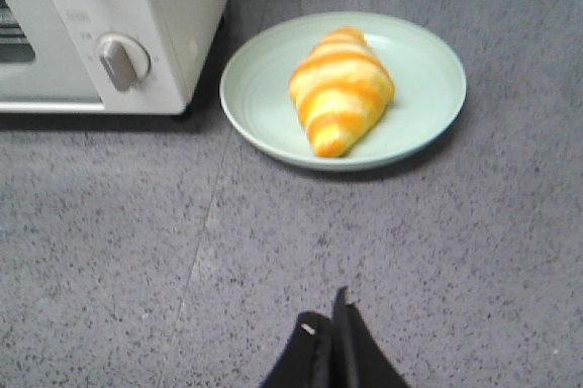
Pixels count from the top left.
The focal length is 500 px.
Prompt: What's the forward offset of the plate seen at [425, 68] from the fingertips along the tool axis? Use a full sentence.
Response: The approach depth from the fingertips to the plate seen at [425, 68] is about 0.349 m.

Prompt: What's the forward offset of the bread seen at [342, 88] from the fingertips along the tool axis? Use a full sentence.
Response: The approach depth from the fingertips to the bread seen at [342, 88] is about 0.279 m.

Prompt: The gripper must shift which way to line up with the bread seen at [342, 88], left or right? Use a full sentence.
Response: To line up with the bread seen at [342, 88], the gripper must shift right.

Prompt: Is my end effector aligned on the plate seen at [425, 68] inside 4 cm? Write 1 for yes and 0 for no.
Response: 0

